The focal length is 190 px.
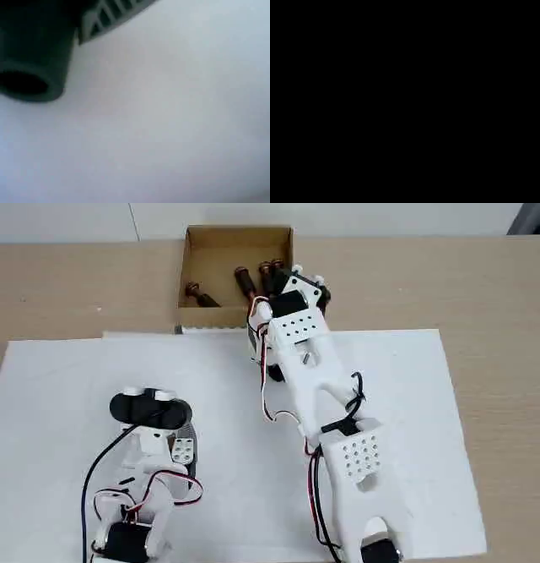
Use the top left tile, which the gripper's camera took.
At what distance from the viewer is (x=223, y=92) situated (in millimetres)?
136

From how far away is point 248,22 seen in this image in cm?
11.6

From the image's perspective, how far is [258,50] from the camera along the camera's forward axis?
0.12m

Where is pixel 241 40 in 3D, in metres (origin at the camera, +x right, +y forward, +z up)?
(0.068, 0.121, 0.036)

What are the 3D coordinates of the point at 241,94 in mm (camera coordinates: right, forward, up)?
(76, 135, 3)

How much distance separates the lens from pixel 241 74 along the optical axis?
0.13m

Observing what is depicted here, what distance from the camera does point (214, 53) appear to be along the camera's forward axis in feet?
0.41

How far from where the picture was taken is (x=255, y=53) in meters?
0.12

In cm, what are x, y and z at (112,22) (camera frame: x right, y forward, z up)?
(-0.9, 8.1, 3.2)

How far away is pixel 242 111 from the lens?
14.0cm

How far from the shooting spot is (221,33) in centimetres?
12.1

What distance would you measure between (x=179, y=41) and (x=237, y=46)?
0.04 metres

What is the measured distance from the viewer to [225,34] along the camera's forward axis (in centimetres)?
12.1

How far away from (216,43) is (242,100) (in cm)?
4.6
